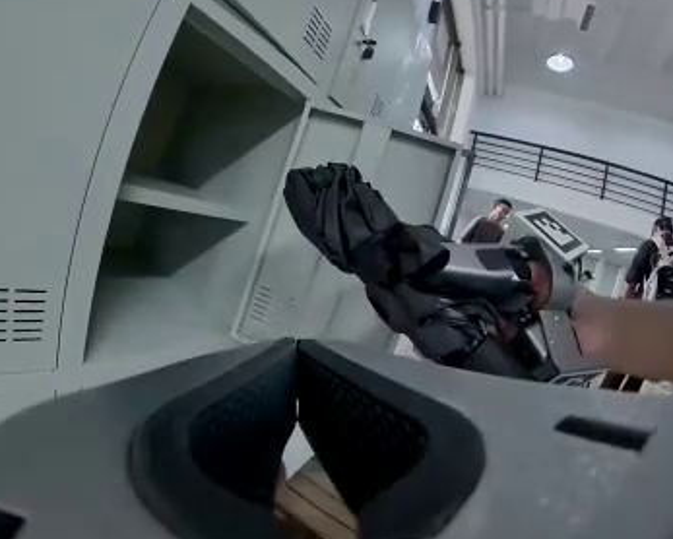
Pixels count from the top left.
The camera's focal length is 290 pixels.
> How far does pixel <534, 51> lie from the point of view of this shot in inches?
159 inches
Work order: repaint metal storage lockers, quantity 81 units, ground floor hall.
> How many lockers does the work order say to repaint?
81 units
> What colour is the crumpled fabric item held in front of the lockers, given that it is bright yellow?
Black
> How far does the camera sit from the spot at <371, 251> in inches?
9 inches
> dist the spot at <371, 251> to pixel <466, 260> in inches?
3 inches
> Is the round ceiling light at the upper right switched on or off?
On
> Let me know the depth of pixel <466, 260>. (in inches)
8 inches
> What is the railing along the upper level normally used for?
It keeps people from falling off the edge.
